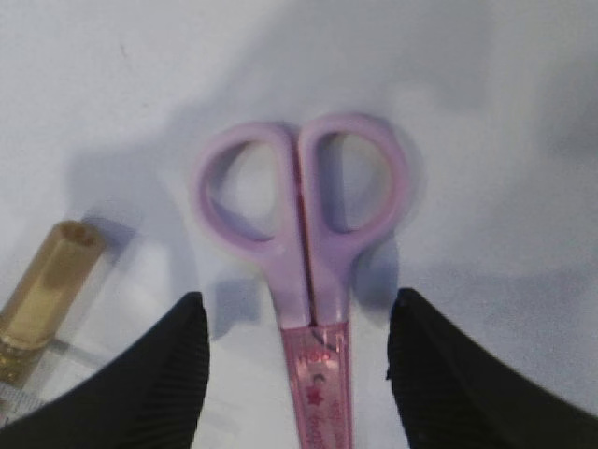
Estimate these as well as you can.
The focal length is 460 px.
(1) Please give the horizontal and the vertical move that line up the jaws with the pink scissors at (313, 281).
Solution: Right by 0.4 cm and up by 0.7 cm.
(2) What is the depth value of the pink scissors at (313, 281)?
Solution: 11.9 cm.
